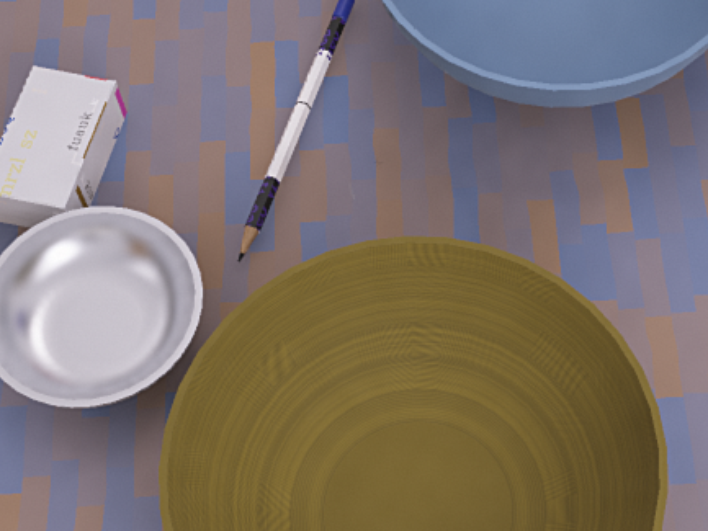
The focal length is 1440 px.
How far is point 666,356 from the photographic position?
23.01 inches

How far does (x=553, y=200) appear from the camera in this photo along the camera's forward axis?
62.2 cm

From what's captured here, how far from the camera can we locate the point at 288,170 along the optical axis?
63.7cm

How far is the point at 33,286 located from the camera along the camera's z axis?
609 millimetres

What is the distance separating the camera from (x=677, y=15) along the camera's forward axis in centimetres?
64.7

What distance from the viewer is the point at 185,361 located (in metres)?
0.598

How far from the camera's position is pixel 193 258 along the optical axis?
593 mm

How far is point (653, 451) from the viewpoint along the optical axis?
507 millimetres
